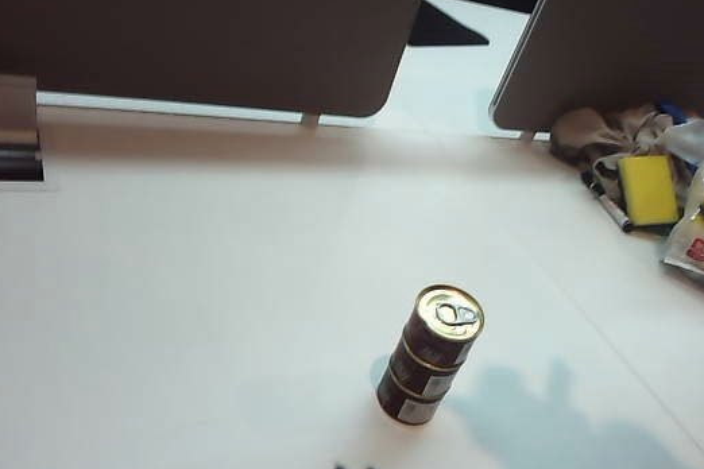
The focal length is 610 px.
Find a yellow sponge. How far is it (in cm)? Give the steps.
Position in the image: (646, 174)
Edges: (642, 157), (654, 224)
Size in the image = √((654 - 642)² + (224 - 157)²) = 68 px
Physical size ≈ 10.4 cm
Distance from the camera = focal length · physical size / size in the image = 610 · 10.4 / 68 = 93.3 cm
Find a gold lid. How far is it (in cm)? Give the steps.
Position in the image: (451, 313)
Edges: (418, 297), (480, 328)
Size in the image = √((480 - 418)² + (328 - 297)²) = 69 px
Physical size ≈ 5.2 cm
Distance from the camera = focal length · physical size / size in the image = 610 · 5.2 / 69 = 46.0 cm
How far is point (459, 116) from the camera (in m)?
1.036
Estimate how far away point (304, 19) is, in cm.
71.2
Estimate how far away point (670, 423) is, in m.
0.603
